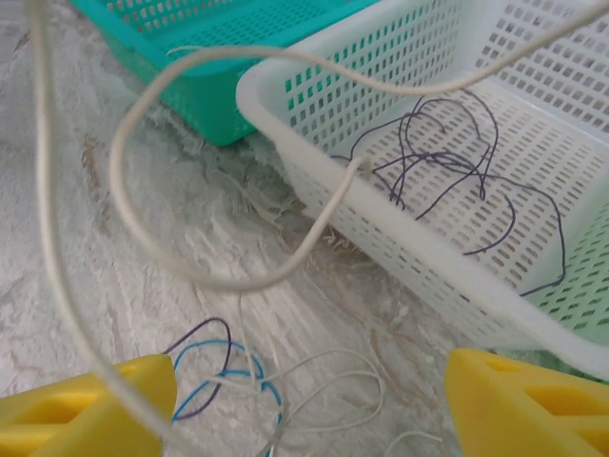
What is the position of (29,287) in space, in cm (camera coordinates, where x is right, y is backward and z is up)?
(-19.4, -25.8, -4.1)

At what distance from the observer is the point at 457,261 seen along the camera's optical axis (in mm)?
168

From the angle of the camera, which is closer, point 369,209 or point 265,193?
point 369,209

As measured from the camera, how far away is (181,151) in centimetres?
34.0

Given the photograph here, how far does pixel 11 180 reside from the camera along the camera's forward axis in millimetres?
310

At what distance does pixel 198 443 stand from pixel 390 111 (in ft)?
1.052

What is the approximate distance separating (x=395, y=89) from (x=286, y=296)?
0.703ft

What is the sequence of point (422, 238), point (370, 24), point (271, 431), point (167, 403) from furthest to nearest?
1. point (370, 24)
2. point (271, 431)
3. point (422, 238)
4. point (167, 403)

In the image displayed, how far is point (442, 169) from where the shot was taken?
33.7 cm

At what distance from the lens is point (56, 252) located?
0.876 ft

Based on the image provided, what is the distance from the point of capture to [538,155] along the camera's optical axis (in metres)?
0.356

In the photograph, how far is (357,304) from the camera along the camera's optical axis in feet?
0.873

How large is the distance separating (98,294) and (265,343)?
0.123 m

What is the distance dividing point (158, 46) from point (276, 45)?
0.239 meters

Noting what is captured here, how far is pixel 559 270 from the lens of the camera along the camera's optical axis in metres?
0.272

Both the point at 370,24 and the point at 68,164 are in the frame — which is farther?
the point at 68,164

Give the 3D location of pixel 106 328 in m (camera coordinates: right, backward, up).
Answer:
(-0.133, -0.245, -0.067)
